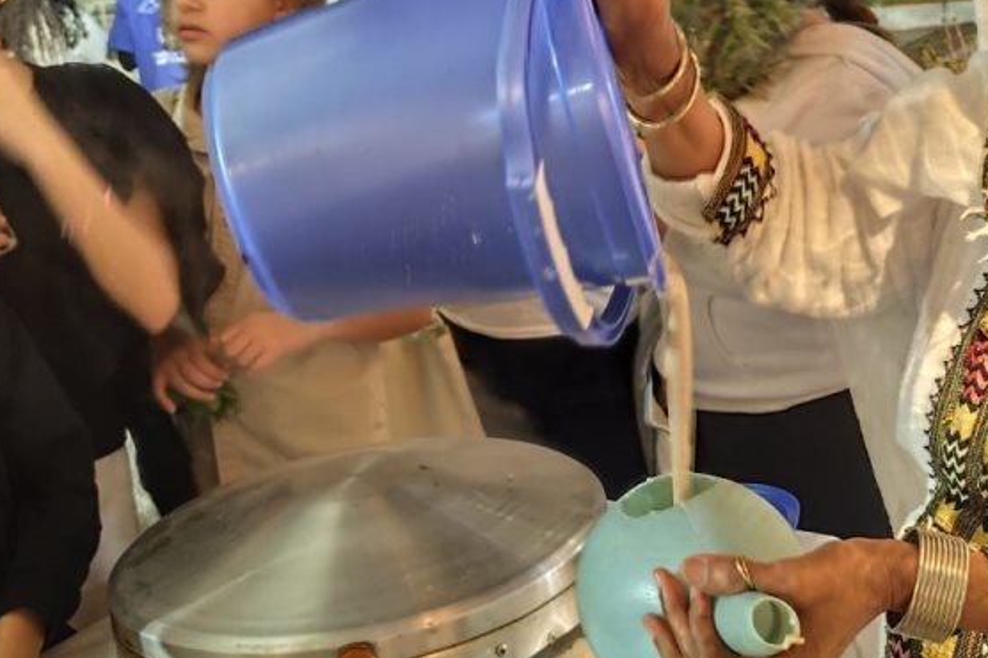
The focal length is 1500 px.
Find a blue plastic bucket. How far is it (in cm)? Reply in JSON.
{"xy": [441, 144], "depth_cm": 82.8}
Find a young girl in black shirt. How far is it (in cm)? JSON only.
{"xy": [36, 159], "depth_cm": 145.5}
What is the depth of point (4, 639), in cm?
131.5
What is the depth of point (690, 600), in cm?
80.6
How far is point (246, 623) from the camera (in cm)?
114.1
